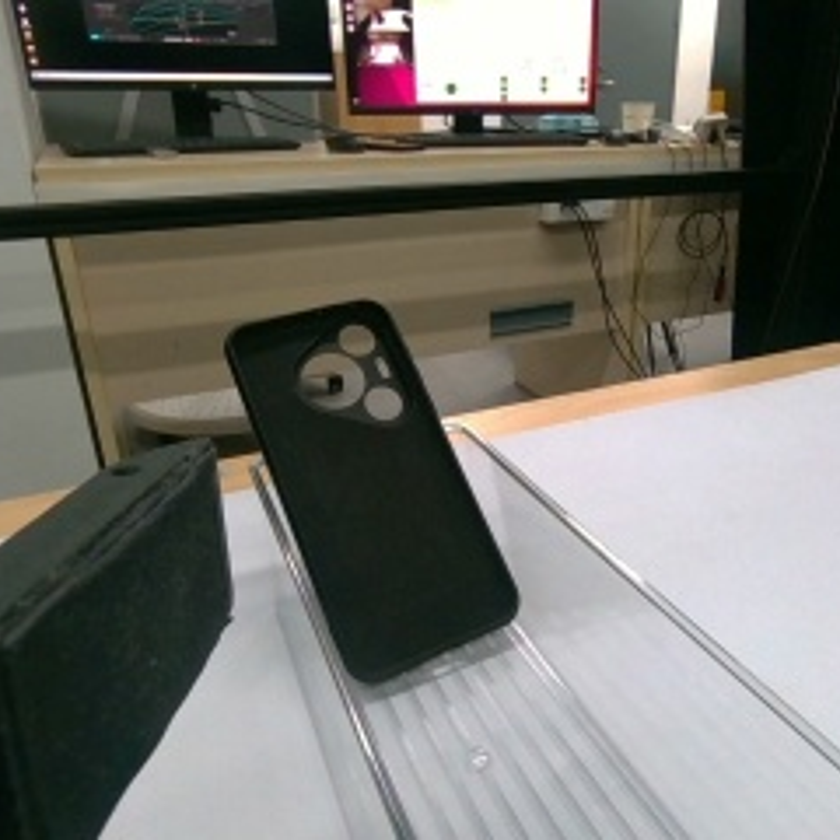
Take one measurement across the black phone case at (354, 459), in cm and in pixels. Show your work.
Real span ≈ 16.5 cm
Opposite edges: (289, 316), (441, 650)
Apparent span = √((441 − 289)² + (650 − 316)²) = 367 px
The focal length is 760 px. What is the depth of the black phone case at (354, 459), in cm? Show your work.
Depth = focal length × real span / apparent span = 760 × 16.5 / 367 = 34.2 cm
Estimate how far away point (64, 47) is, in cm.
149.0
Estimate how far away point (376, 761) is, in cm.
17.4
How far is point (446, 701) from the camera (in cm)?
29.1
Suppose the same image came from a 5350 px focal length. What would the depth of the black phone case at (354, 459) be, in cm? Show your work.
Depth = focal length × real span / apparent span = 5350 × 16.5 / 367 = 240.5 cm
